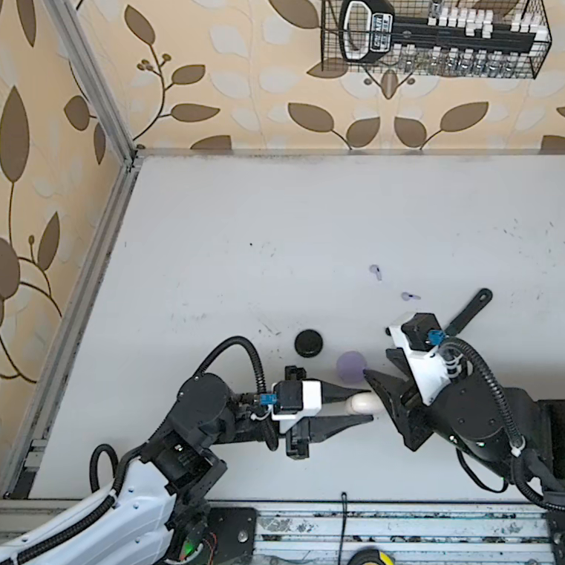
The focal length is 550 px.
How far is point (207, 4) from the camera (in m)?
0.992
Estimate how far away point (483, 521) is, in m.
0.770
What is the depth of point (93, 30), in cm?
103.0
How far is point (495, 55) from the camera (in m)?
0.873
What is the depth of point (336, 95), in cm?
113.9
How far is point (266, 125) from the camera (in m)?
1.206
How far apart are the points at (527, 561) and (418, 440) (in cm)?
32.4
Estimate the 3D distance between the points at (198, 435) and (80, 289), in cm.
59.7
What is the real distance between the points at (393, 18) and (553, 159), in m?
0.585
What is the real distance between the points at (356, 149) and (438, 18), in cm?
47.3
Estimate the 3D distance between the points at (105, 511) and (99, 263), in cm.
62.9
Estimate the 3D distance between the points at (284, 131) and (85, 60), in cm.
41.5
